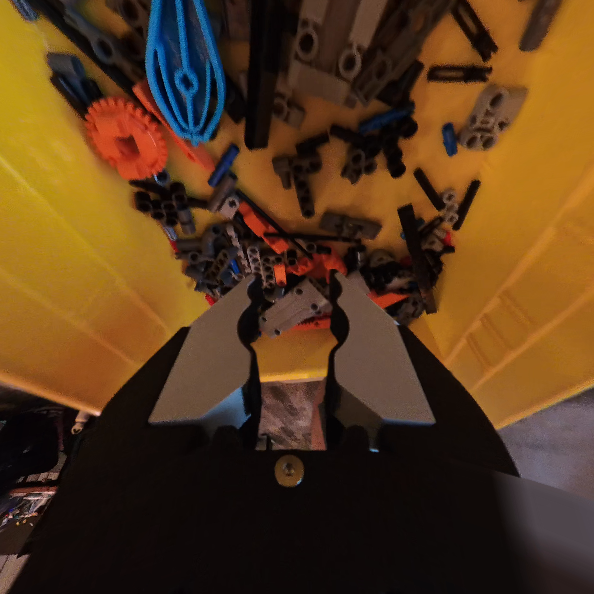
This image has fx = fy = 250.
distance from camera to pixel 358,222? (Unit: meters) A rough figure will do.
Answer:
approximately 0.15 meters
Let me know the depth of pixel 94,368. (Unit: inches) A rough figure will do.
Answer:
approximately 4 inches
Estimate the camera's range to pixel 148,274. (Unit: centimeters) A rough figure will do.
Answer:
approximately 14 centimeters
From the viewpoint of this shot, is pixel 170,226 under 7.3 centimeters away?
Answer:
nope
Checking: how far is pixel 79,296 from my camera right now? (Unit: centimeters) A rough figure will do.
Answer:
approximately 10 centimeters
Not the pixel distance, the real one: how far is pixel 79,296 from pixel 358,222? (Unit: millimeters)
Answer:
approximately 142 millimeters
